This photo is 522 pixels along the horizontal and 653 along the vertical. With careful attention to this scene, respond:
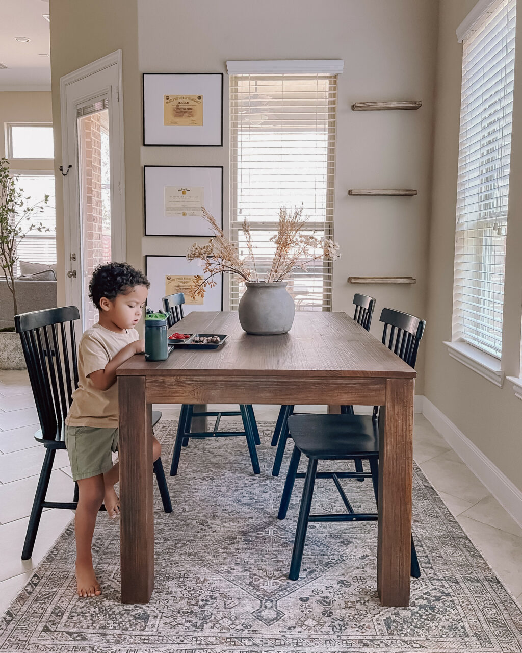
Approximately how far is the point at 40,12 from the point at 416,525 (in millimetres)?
5536

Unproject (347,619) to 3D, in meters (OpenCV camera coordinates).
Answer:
(0.25, 0.86, 1.60)

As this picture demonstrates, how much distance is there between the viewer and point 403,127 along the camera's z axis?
3.65m

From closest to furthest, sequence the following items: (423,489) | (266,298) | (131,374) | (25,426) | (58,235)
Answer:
(131,374), (266,298), (423,489), (25,426), (58,235)

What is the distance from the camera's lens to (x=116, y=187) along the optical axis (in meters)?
3.86

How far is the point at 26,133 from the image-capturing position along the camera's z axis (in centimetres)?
810

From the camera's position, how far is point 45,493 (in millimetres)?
1920

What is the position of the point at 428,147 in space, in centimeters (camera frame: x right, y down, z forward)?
(113, -121, 367)

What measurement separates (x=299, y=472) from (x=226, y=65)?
8.86ft

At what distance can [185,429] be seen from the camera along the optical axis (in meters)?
2.83

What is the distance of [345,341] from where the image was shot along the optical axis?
2.08 meters

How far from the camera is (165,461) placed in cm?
288

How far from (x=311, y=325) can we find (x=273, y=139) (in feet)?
5.79

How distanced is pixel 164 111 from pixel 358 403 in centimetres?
283

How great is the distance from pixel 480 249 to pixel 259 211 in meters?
1.56

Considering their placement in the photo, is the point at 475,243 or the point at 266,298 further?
the point at 475,243

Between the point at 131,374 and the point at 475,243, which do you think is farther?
the point at 475,243

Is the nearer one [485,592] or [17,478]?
[485,592]

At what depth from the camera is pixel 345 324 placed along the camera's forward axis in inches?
101

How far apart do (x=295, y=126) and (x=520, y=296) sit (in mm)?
2091

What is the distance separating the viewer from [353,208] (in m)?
3.72

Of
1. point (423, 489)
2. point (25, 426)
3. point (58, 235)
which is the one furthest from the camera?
point (58, 235)

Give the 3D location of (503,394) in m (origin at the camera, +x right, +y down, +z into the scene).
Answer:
(1.09, 0.30, 2.44)
